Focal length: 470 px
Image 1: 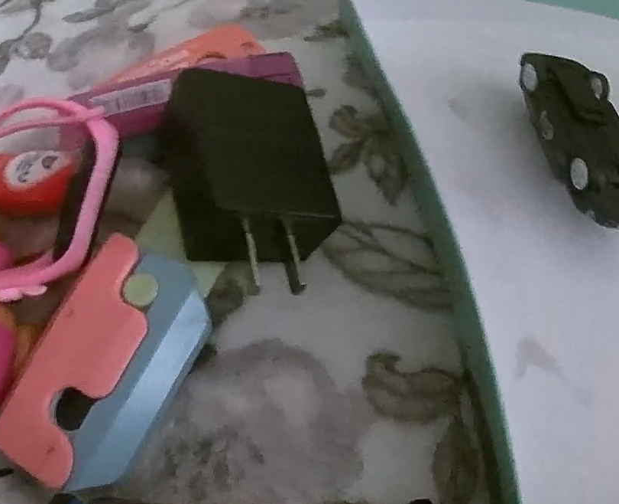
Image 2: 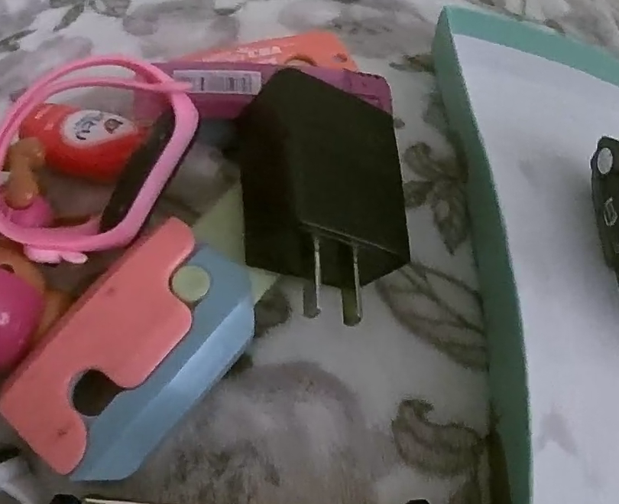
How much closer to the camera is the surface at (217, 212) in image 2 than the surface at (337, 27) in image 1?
0.07 metres

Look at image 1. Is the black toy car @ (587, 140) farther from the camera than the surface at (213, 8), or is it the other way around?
The surface at (213, 8)

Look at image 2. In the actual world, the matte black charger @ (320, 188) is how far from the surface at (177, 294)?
Around 0.04 metres

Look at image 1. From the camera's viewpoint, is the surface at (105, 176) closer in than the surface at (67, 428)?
No

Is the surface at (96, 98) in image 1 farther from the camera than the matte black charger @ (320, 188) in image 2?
Yes

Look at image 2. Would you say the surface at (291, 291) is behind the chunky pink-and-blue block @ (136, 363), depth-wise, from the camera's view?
Yes

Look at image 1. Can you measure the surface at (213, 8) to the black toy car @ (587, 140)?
Around 0.18 metres

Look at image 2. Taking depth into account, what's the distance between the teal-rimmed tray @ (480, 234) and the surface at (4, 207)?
Around 0.15 metres

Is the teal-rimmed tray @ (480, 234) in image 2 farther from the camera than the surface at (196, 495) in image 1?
Yes

